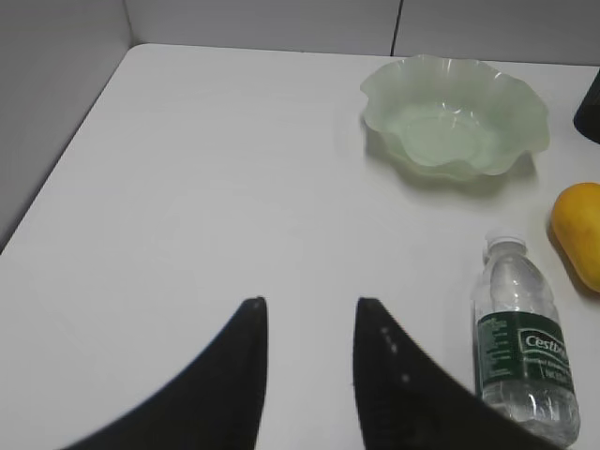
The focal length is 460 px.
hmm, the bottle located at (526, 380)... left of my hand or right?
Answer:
right
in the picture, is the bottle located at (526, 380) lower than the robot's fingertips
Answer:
yes
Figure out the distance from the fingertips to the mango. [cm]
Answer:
39.3
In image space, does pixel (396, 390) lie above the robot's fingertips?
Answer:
no
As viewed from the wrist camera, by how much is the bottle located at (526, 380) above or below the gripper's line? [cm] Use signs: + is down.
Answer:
14.1
